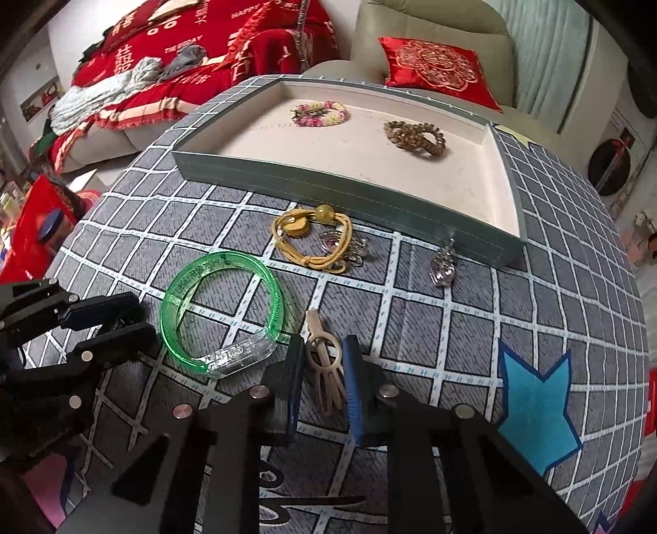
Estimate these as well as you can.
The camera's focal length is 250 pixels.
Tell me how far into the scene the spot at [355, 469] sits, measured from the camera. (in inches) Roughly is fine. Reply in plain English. In camera coordinates, the spot at [355, 469] has a depth of 4 inches.
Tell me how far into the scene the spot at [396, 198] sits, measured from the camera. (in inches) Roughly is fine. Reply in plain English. In camera coordinates, the spot at [396, 198] has a depth of 6 inches.
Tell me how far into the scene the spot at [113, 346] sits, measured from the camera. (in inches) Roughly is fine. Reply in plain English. In camera coordinates, the spot at [113, 346] has a depth of 4 inches.
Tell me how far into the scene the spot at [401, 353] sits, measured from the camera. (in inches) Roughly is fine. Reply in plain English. In camera coordinates, the spot at [401, 353] has a depth of 5 inches.
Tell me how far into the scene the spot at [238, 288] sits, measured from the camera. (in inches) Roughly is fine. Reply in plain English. In camera coordinates, the spot at [238, 288] has a depth of 6 inches.
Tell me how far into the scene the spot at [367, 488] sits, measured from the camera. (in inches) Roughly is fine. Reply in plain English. In camera coordinates, the spot at [367, 488] has a depth of 4 inches.
